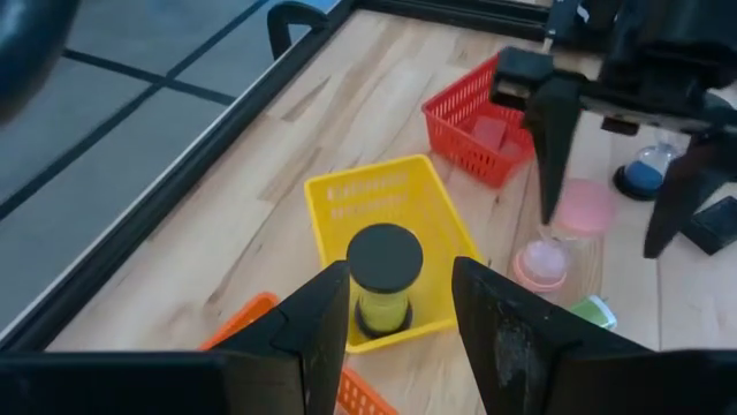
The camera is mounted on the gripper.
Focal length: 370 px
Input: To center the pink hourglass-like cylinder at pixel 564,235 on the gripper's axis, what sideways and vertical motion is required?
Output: To line the gripper up with the pink hourglass-like cylinder at pixel 564,235 in its own frame, it should move 12.6 centimeters to the right and 5.0 centimeters down.
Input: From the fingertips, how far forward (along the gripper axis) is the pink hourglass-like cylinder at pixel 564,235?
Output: The pink hourglass-like cylinder at pixel 564,235 is 14.4 centimeters ahead.
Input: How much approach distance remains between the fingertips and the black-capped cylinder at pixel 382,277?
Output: Around 9.4 centimeters forward.
